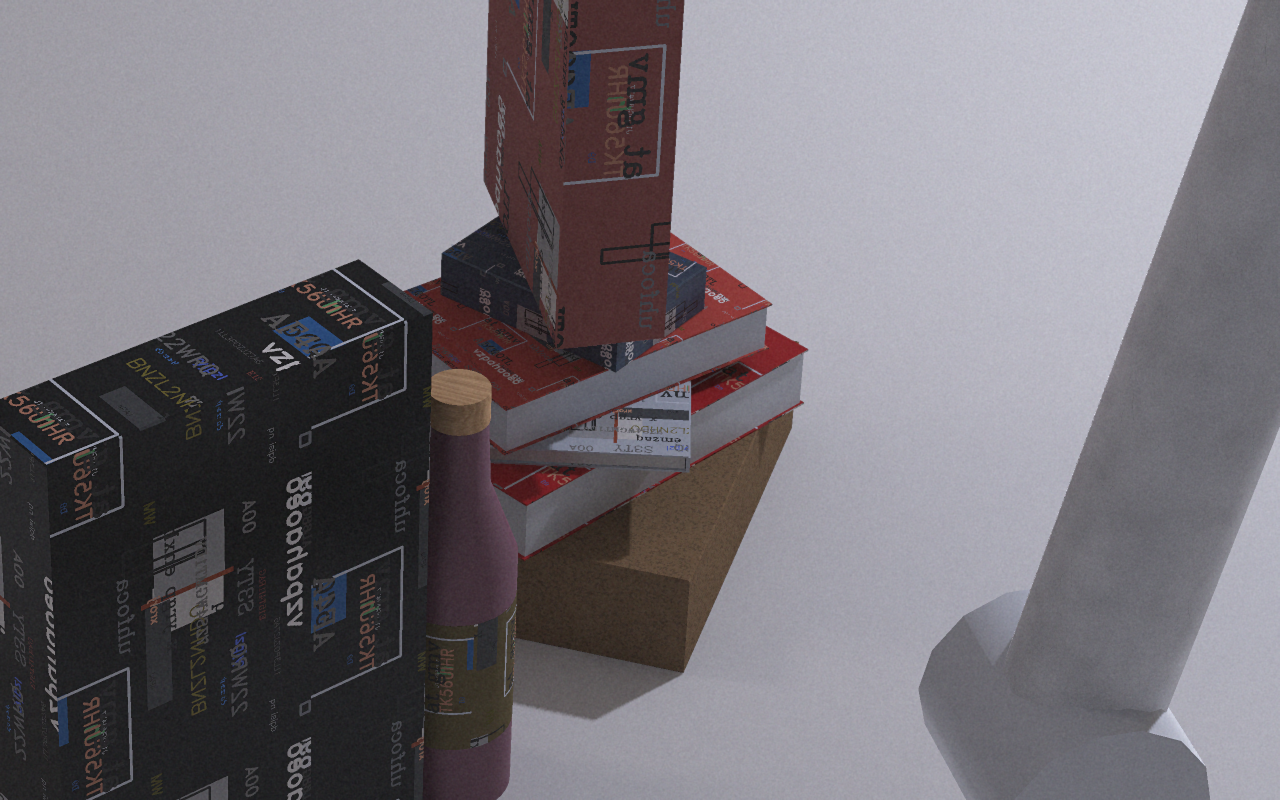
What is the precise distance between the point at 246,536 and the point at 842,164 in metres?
0.81

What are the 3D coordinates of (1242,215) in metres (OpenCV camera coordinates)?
(0.247, -0.076, 1.637)

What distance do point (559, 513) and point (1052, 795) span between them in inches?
14.76

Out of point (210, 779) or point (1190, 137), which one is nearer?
point (210, 779)

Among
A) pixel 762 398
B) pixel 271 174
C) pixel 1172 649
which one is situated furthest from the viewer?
pixel 271 174

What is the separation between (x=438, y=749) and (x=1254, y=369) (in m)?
0.47

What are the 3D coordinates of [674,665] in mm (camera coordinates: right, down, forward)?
(18, 136, 2048)

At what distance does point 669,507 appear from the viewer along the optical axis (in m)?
2.07

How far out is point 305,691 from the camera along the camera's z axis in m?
1.84

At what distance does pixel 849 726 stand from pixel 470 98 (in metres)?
0.65

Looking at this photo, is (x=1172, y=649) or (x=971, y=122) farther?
(x=971, y=122)

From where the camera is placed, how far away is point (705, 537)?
204.8 centimetres

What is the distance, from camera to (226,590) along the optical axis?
1.77 metres

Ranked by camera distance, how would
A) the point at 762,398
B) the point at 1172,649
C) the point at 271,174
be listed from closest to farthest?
the point at 1172,649, the point at 762,398, the point at 271,174

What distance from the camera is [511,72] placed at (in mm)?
2036

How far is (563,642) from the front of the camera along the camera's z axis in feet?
6.76

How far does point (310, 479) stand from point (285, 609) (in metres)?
0.07

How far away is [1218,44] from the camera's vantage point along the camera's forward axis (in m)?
2.63

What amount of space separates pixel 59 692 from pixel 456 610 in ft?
0.74

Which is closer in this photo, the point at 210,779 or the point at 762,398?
the point at 210,779

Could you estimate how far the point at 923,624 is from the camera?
2.09 metres

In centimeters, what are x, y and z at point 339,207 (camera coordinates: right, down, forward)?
(-18.1, -11.6, 241.0)

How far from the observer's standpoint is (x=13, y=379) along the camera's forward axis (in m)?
2.24
